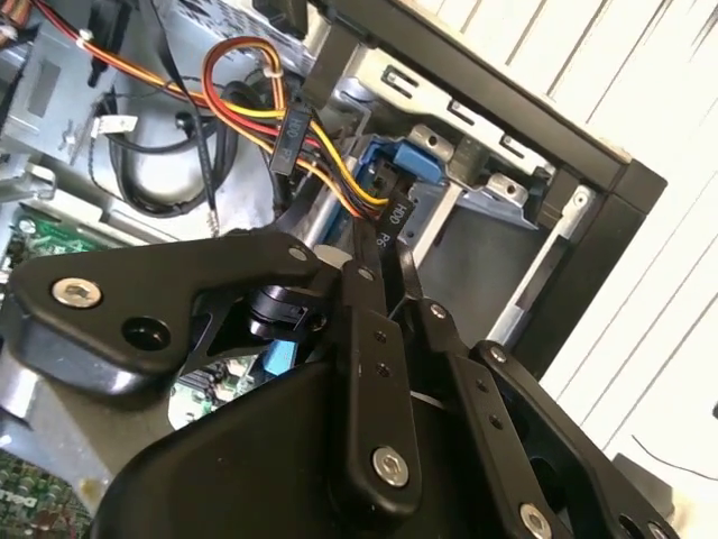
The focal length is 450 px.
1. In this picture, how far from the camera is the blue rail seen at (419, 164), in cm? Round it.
~16cm.
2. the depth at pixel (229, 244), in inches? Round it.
~4in.
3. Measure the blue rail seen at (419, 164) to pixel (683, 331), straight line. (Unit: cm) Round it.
~39cm.
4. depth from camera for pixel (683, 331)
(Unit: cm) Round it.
~41cm.
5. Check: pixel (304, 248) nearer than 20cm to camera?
Yes.
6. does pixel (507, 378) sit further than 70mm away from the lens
Yes.
